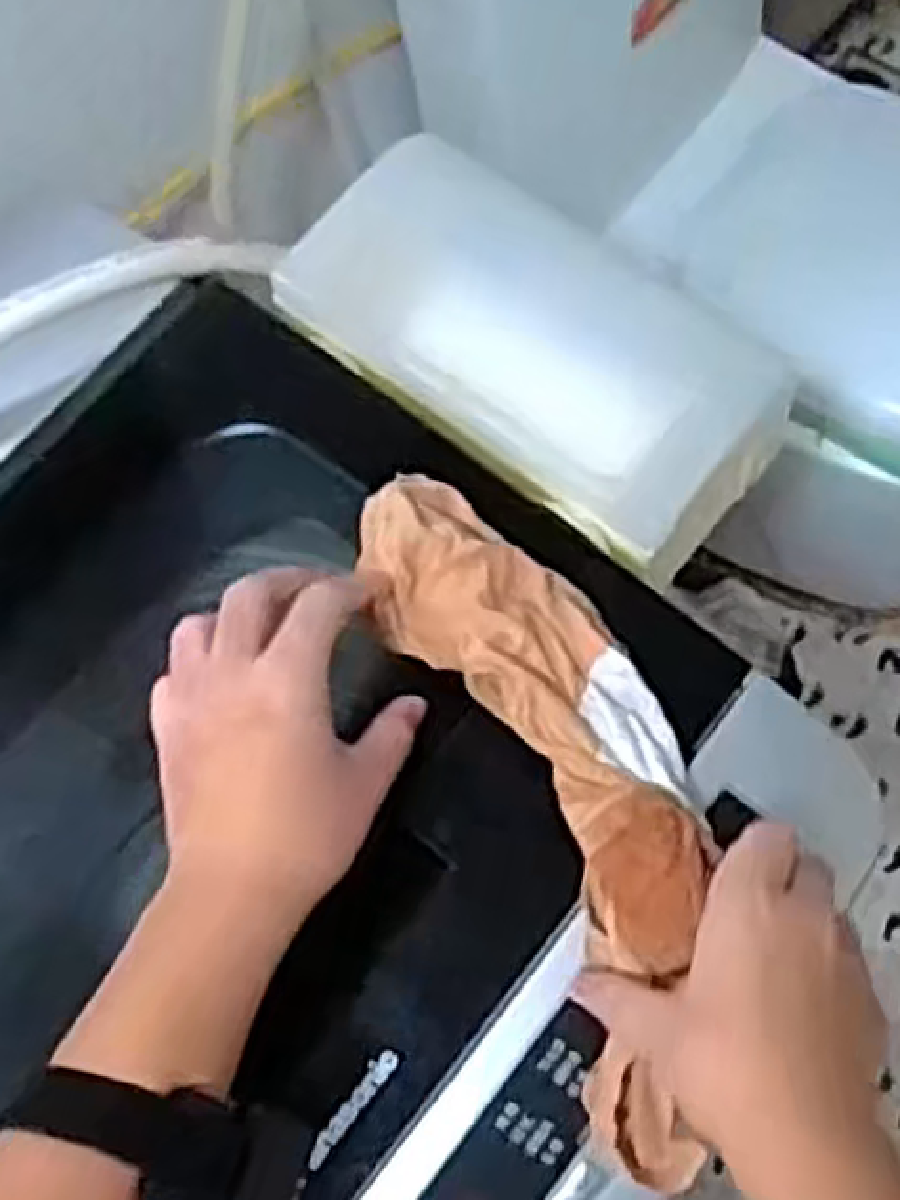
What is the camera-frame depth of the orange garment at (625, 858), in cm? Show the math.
Opposite edges: (400, 474), (698, 1175)
Real size across the line of sight: about 32.6 cm
Apparent size = sqrt((698 - 400)^2 + (1175 - 474)^2) = 762 px
Focal length: about 1330 px
Distance = focal length * real size / apparent size = 1330 * 32.6 / 762 = 56.9 cm
